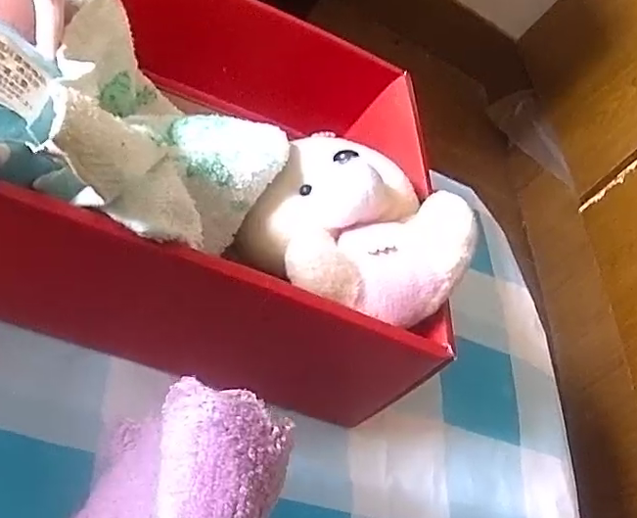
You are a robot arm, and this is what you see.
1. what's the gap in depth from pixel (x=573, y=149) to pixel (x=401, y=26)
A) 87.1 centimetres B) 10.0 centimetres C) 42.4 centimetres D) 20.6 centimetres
D)
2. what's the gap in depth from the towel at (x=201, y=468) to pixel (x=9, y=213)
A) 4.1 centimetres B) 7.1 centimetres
B)
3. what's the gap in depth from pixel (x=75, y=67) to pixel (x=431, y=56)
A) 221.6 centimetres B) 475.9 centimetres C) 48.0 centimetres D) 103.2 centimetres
D)
